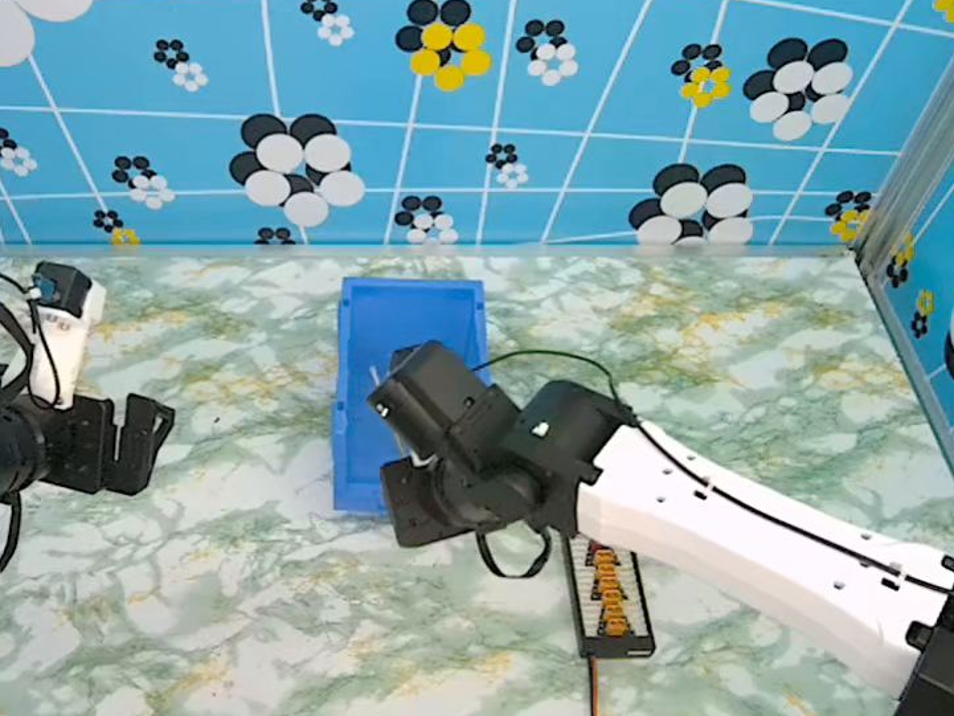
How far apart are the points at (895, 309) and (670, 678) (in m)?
0.616
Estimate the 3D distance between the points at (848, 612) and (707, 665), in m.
0.462
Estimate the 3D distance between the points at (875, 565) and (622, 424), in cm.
14.5
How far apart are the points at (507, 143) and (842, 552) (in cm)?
75.0
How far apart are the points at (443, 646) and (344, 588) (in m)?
0.110
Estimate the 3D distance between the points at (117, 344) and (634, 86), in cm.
65.7
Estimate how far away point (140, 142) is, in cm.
114.1
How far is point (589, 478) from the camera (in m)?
0.541
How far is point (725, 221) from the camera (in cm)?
123.7
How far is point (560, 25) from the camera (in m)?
1.034
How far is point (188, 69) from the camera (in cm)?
107.5
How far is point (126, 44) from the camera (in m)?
1.049
